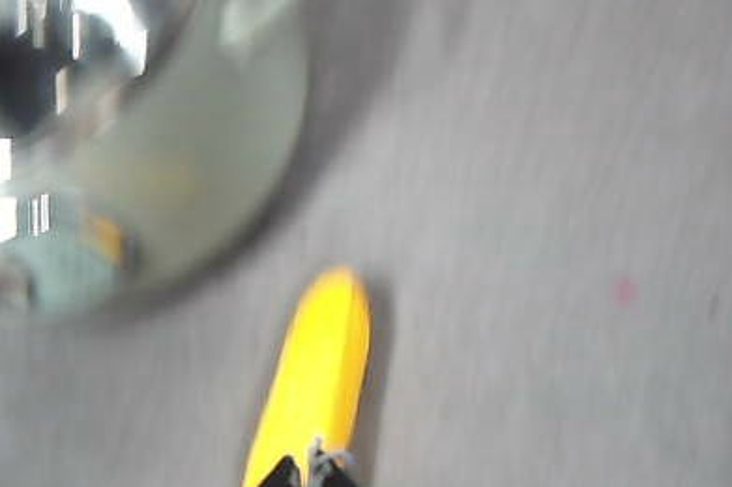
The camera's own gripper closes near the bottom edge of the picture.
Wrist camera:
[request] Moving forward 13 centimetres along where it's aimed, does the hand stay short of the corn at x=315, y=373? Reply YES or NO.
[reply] YES
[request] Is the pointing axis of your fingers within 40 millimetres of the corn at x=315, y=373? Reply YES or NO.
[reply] NO
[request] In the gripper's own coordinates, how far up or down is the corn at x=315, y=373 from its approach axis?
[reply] 8.6 centimetres down
